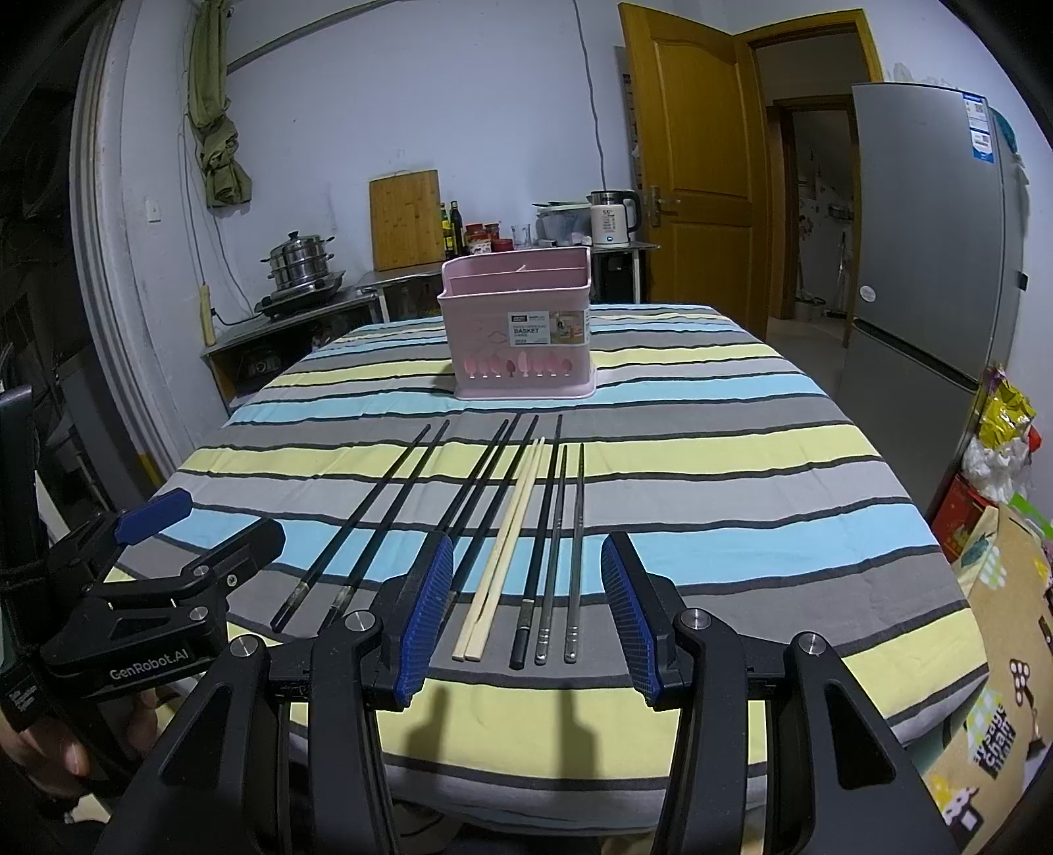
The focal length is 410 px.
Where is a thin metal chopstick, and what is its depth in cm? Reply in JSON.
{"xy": [579, 494], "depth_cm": 27.4}
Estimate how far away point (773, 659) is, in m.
0.065
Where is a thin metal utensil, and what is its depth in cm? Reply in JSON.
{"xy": [283, 615], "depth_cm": 20.0}
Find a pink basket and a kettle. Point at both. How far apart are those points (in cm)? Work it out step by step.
Pink basket: pixel (513, 310), depth ≈ 36.0 cm
Kettle: pixel (612, 227), depth ≈ 138.4 cm
Gap across the image ≈ 78.9 cm
Depth gap = 138.4 - 36.0 = 102.4 cm
Distance = sqrt(gap across the image^2 + depth gap^2) = sqrt(78.9^2 + 102.4^2) = 129.3 cm
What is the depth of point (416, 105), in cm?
130.1
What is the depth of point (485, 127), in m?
1.429
